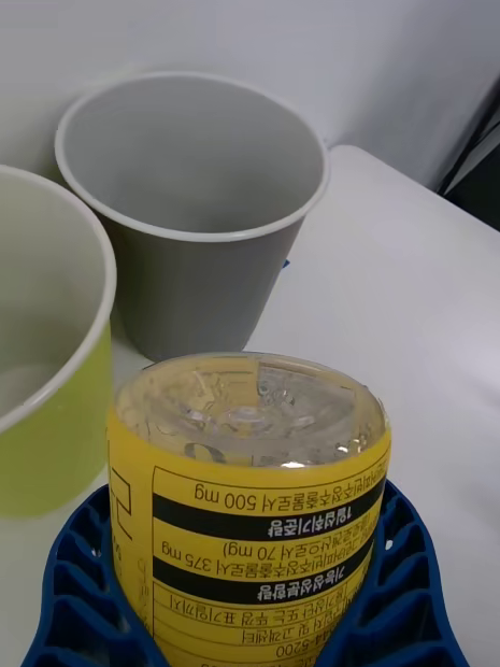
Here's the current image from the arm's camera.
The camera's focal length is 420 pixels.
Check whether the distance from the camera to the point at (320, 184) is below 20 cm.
No.
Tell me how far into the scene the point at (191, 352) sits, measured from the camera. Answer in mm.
428 mm.
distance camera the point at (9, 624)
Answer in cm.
32.5 cm.
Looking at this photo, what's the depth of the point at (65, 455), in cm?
27.8 cm.
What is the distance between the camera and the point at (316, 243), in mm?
626 mm.
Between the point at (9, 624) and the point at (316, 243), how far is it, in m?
0.551 m.
